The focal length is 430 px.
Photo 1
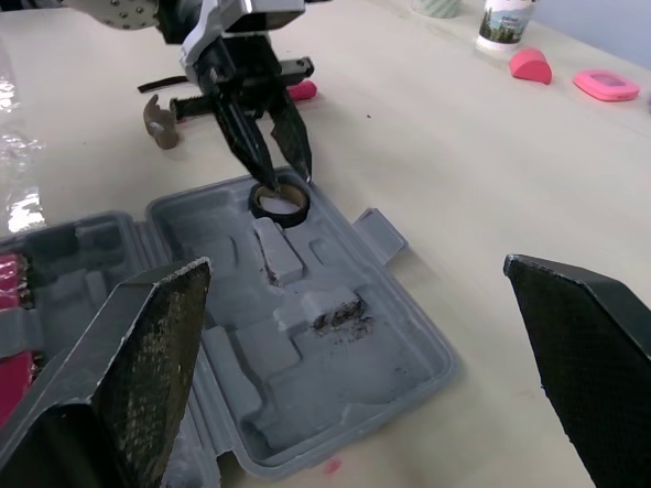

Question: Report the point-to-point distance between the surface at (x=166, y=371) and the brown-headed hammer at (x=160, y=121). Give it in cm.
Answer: 35.6 centimetres

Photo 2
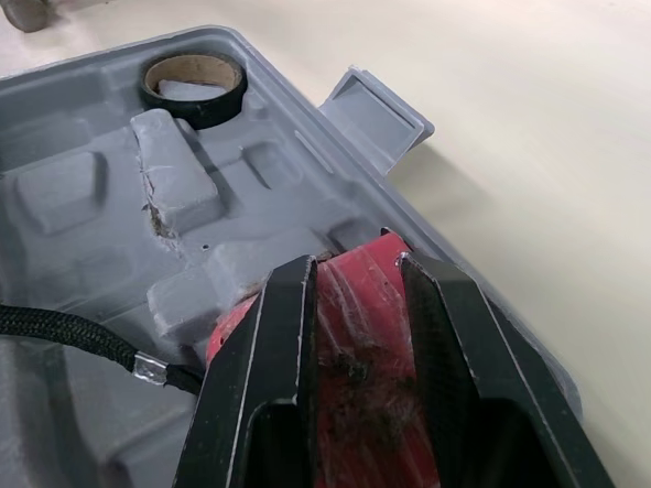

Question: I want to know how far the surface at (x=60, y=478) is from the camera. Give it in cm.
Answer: 8.7 centimetres

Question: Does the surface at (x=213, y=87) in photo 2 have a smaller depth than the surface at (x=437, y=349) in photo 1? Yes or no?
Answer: Yes

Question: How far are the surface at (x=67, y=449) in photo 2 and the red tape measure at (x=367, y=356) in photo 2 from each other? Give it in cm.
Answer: 6.8 centimetres

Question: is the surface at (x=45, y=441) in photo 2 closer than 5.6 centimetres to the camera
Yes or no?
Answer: No

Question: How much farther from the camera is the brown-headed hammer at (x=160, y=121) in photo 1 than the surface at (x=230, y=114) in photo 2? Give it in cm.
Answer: 22.2 centimetres

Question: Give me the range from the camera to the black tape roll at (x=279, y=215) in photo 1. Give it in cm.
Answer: 29.0 centimetres

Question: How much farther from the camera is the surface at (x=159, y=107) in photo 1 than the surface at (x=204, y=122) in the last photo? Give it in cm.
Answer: 23.8 centimetres

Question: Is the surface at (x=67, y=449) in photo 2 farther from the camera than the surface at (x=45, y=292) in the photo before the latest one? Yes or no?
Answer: No

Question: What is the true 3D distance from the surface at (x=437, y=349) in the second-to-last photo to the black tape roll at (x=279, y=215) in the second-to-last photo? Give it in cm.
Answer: 13.3 centimetres

